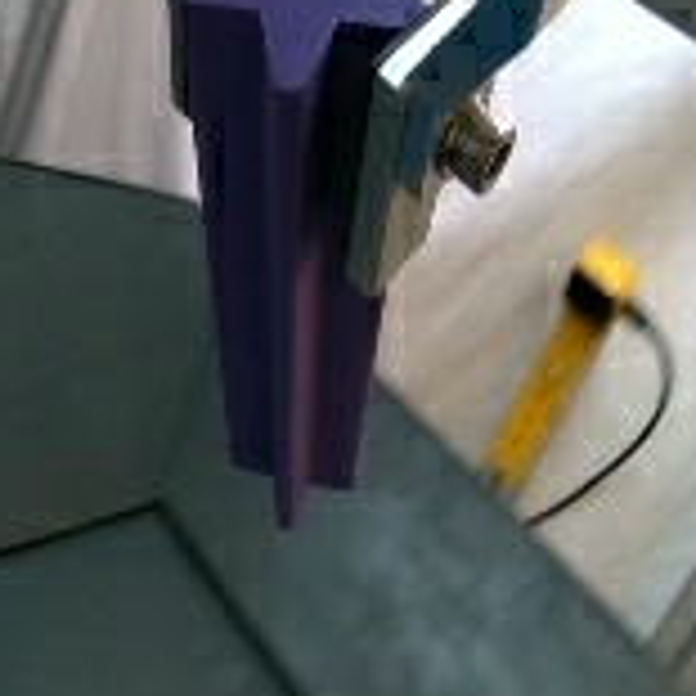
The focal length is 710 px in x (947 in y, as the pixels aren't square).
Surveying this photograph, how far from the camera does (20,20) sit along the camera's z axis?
3.107 feet

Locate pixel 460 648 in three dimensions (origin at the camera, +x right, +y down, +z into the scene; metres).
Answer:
(0.083, 0.172, 0.562)

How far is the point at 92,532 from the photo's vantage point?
20.97 inches

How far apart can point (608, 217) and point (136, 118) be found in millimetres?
563

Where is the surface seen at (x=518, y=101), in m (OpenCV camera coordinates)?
(0.159, -0.176, 0.686)

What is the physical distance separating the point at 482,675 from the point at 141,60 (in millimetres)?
670

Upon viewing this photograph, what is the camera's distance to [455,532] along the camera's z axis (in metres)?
0.60

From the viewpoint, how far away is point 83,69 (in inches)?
36.14

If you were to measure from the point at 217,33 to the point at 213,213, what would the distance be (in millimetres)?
25

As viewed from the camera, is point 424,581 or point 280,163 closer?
point 280,163

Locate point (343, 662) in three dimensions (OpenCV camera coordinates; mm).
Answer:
(-5, 180, 551)

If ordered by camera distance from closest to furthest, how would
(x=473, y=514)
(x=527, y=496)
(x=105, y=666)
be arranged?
(x=105, y=666), (x=473, y=514), (x=527, y=496)

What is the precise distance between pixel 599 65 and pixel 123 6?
0.59 meters

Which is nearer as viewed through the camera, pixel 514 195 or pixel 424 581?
pixel 424 581

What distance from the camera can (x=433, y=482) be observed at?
62.0cm

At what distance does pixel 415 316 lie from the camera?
0.73 metres

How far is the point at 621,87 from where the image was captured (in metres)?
0.65

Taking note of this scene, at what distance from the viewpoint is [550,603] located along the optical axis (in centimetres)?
58.3

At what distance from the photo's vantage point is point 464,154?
10.7cm

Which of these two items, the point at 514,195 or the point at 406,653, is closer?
the point at 406,653

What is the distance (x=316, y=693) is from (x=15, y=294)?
1.034 ft

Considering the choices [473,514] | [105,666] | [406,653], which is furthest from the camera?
[473,514]

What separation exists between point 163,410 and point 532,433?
33.0cm
